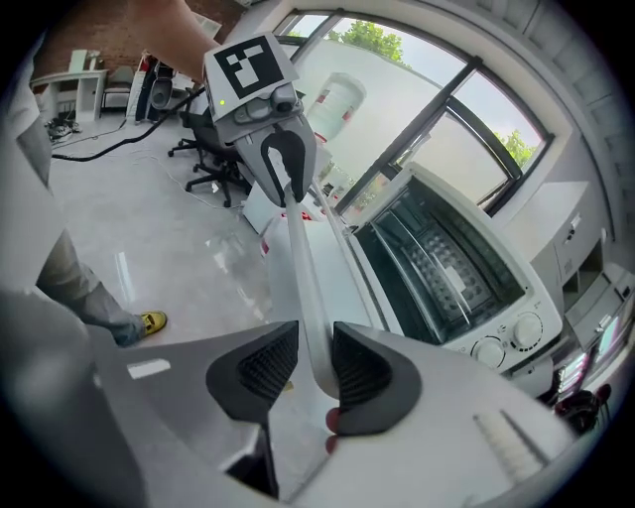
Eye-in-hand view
measured depth of the point at (398, 197) (cm) = 32
the point at (244, 221) distance from viewpoint (cm) = 119
camera-nearest of the point at (314, 111) and the point at (430, 210) = point at (430, 210)
the point at (306, 201) z distance from camera (cm) = 132
